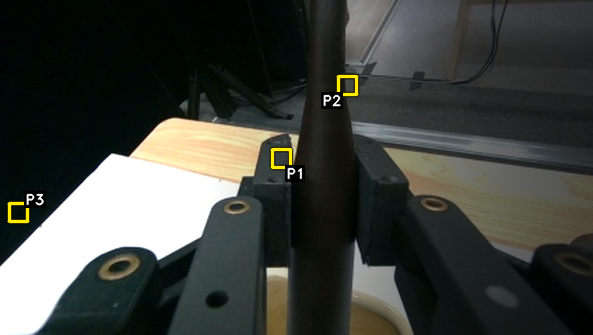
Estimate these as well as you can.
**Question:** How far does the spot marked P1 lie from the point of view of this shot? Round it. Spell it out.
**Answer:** Ten centimetres.

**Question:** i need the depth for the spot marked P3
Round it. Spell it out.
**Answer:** Eighty-three centimetres.

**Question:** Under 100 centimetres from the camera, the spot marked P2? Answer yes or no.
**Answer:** No.

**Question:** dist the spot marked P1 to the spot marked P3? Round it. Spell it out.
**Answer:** One hundred six centimetres.

